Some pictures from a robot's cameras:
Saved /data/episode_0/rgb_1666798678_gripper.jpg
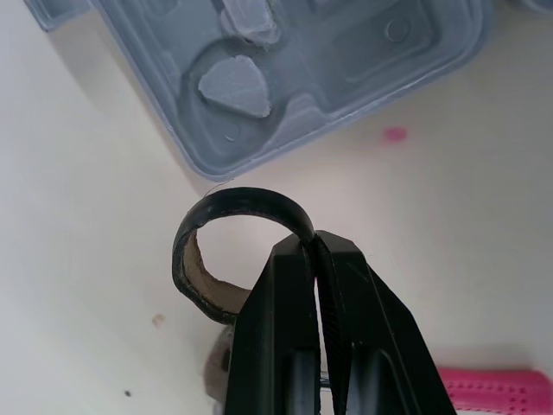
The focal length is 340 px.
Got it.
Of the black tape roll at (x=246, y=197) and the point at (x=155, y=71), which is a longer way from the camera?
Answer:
The point at (x=155, y=71) is further away.
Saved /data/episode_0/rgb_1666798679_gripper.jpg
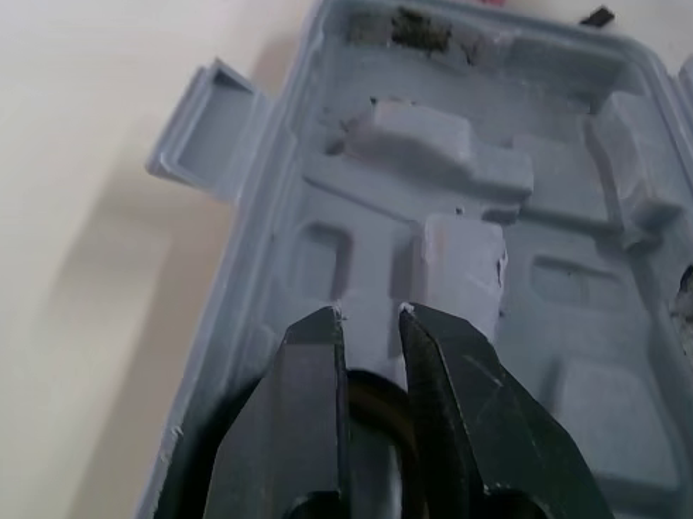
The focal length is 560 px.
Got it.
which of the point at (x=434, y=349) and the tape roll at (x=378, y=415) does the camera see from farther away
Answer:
It would be the tape roll at (x=378, y=415).
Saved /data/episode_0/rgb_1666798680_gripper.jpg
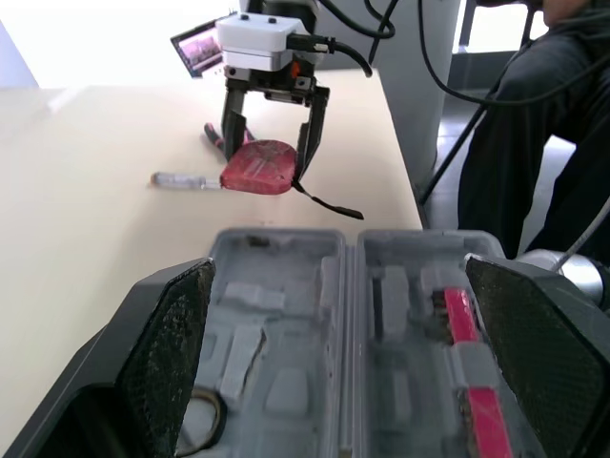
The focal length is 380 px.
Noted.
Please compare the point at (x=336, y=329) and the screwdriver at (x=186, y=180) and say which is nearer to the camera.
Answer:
That's the point at (x=336, y=329).
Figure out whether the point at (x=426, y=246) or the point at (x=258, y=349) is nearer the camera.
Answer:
The nearer one is the point at (x=258, y=349).
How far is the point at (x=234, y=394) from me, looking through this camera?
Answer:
Approximately 0.239 m.
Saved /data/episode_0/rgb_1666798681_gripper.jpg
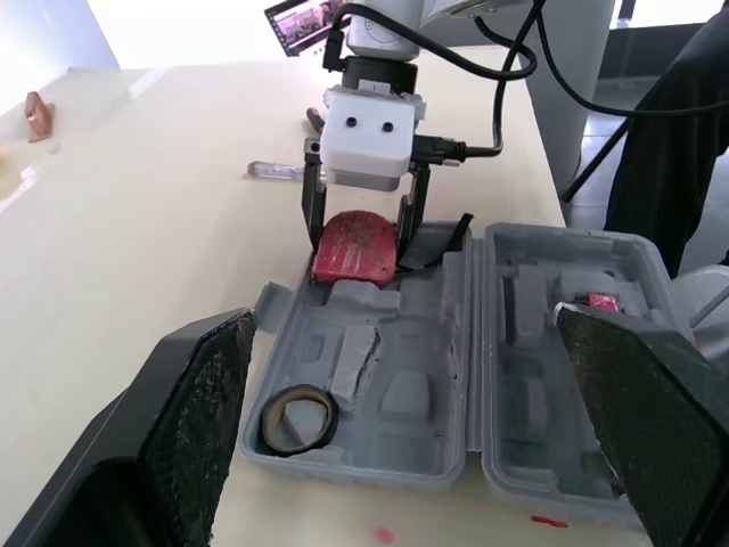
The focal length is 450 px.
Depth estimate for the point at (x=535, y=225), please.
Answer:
The camera is 0.336 m from the point at (x=535, y=225).
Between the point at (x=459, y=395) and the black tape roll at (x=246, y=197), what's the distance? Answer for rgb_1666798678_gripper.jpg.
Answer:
approx 0.162 m
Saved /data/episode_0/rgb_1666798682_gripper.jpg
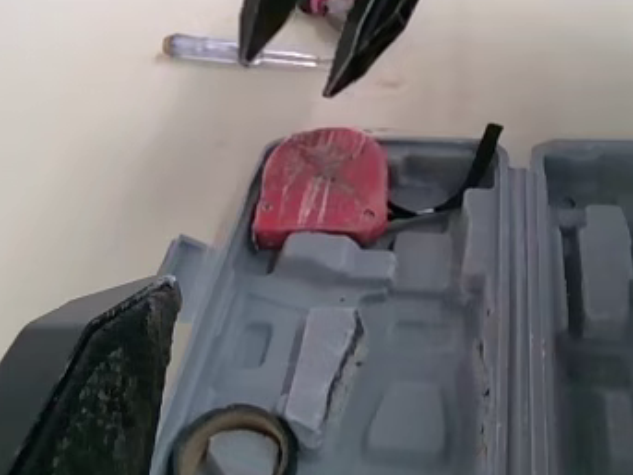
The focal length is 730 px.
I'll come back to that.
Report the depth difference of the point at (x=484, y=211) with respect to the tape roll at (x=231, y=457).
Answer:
The point at (x=484, y=211) is 0.059 m farther back.
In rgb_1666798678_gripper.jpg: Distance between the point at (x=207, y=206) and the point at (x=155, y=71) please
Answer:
Close to 0.082 m.
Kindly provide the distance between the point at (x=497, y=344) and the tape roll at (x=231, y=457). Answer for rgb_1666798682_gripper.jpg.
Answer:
I'd say 0.101 m.
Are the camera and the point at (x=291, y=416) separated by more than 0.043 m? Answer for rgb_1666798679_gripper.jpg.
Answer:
yes
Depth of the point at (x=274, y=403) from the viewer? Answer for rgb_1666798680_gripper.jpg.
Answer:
It's about 0.236 m away.
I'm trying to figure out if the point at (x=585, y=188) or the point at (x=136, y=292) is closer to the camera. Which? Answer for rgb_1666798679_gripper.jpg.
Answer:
It looks like the point at (x=136, y=292) is nearer.
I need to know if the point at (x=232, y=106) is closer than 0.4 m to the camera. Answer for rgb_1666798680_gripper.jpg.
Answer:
yes
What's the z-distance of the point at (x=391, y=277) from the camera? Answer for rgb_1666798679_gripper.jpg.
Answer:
I'd estimate 0.139 m.
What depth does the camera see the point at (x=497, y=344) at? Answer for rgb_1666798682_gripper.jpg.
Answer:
About 0.260 m from the camera.
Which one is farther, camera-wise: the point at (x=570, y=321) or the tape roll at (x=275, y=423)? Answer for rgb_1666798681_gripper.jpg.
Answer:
The tape roll at (x=275, y=423), by depth.
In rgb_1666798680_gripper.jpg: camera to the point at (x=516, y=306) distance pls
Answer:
I'd estimate 0.081 m.
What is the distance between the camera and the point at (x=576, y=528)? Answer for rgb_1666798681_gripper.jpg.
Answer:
It's 0.210 m away.
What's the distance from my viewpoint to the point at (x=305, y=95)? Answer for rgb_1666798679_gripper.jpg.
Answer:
Estimated at 0.163 m.
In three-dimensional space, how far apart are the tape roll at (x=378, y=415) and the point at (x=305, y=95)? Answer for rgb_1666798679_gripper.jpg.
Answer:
Close to 0.099 m.
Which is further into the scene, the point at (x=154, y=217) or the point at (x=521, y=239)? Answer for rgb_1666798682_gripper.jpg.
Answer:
Probably the point at (x=154, y=217).
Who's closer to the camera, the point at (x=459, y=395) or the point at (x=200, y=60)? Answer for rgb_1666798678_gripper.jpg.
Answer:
Closer: the point at (x=200, y=60)
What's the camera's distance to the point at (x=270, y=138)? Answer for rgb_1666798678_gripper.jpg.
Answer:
It's 0.136 m away.
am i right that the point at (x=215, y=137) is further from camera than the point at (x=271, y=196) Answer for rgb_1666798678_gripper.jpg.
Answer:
yes
